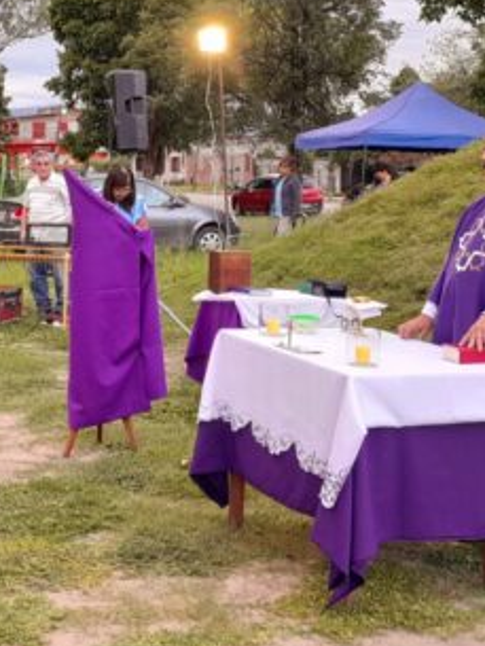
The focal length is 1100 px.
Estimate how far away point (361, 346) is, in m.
4.75
